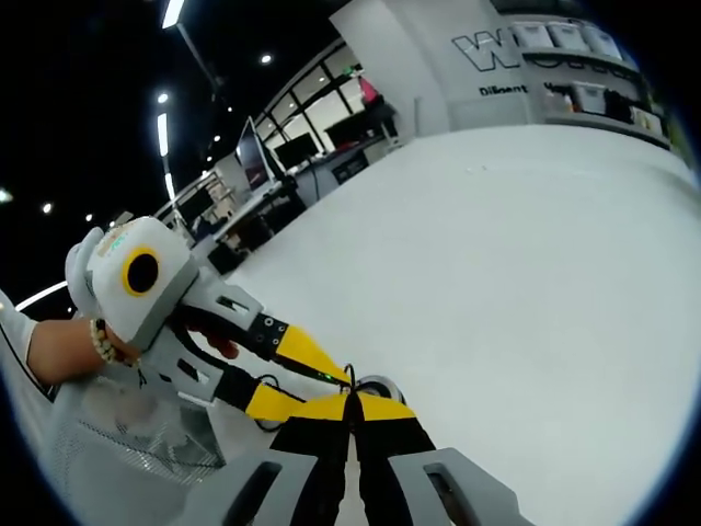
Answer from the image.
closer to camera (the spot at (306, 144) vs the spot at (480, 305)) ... the spot at (480, 305)
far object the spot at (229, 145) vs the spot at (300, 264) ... the spot at (229, 145)
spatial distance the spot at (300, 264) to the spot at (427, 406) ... 306 mm
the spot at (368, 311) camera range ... 222 mm
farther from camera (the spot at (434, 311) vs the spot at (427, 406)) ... the spot at (434, 311)
